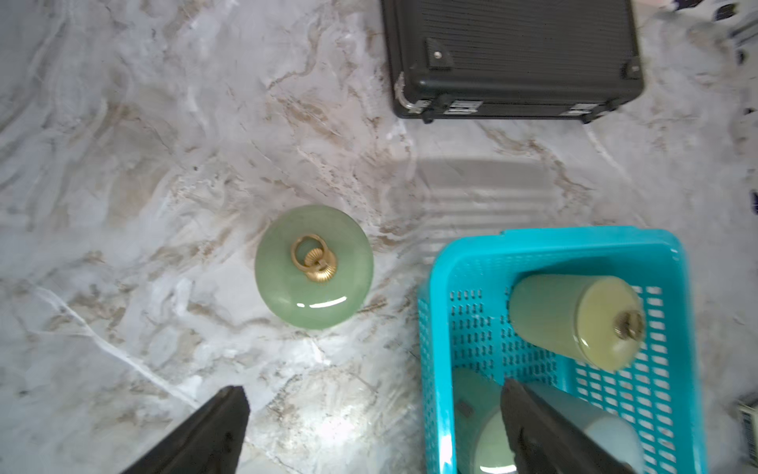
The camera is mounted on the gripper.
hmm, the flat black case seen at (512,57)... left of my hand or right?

Right.

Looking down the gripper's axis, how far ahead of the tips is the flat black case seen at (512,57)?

~0.246 meters.

